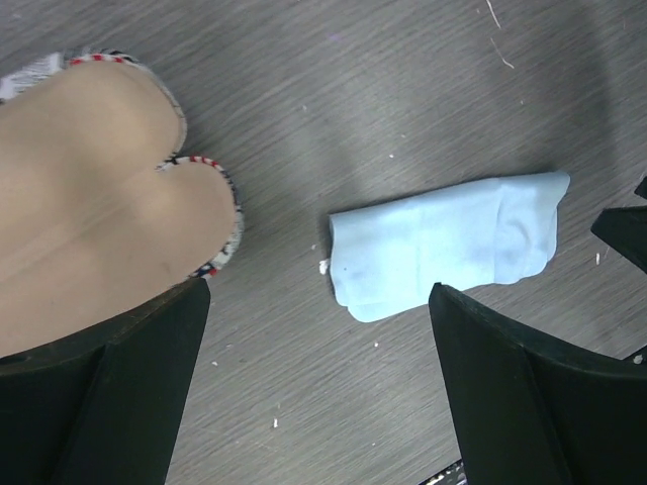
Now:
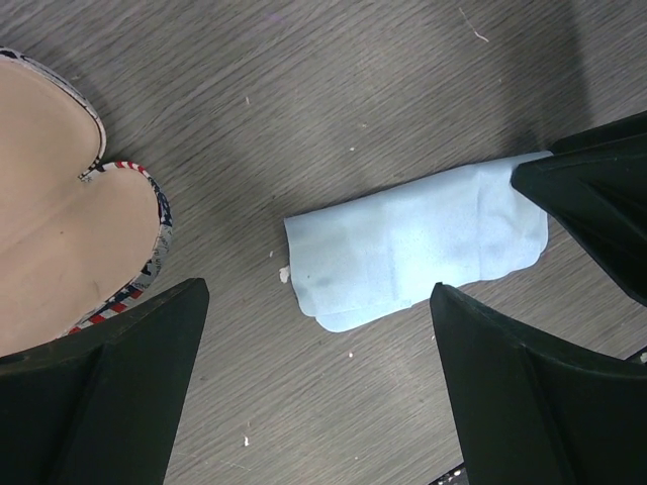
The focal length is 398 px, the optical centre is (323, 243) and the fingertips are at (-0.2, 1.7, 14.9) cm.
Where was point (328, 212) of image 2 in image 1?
[367, 212]
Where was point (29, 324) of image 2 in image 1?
[99, 301]
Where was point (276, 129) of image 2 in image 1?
[327, 135]
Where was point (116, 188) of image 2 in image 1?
[189, 179]
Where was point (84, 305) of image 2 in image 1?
[155, 283]
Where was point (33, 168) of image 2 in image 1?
[118, 157]
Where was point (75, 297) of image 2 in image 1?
[145, 276]
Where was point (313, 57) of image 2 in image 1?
[364, 73]
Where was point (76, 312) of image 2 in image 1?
[147, 290]
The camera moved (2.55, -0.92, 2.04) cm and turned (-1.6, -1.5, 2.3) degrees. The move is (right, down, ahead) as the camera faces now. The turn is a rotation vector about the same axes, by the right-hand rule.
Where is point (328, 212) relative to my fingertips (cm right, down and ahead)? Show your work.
In image 1: (367, 212)
Lens distortion: small
Without the rotation = (367, 212) rotated by (1.6, 1.5, -2.3) degrees = (376, 199)
Parallax in x = 376 − 328 = 48 px
Pixels from centre = 376 − 323 = 53 px
Depth = (focal length × move right − pixels from centre × move ahead) / parallax = (398 × 2.55 − 53 × 2.04) / 48 = (1014.9 − 108.12) / 48 = 906.78 / 48 = 18.9 cm
Right of the camera = (x − centre x) × depth / focal length = (328 − 323) × 18.9 / 398 = 0.2 cm
Down from the camera = (y − centre y) × depth / focal length = (212 − 243) × 18.9 / 398 = -1.5 cm
From the fingertips = (right, down, depth) − fingertips = (0.2, -1.5, 18.9) − (-0.2, 1.7, 14.9) = (0.4, -3.2, 4.0) cm
Between the fingers? no
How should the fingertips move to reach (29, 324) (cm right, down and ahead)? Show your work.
In image 1: (99, 301)
Lens distortion: small
Without the rotation = (99, 301) rotated by (1.6, 1.5, -2.3) degrees = (116, 298)
Parallax in x = 116 − 29 = 87 px
Pixels from centre = 116 − 323 = -207 px
Depth = (focal length × move right − pixels from centre × move ahead) / parallax = (398 × 2.55 − (-207) × 2.04) / 87 = (1014.9 − (-422.28)) / 87 = 1437.18 / 87 = 16.5 cm
Right of the camera ≈ -12.4 cm
Down from the camera ≈ 3.4 cm
From the fingertips = (right, down, depth) − fingertips = (-12.4, 3.4, 16.5) − (-0.2, 1.7, 14.9) = (-12.2, 1.7, 1.6) cm
Between the fingers? no
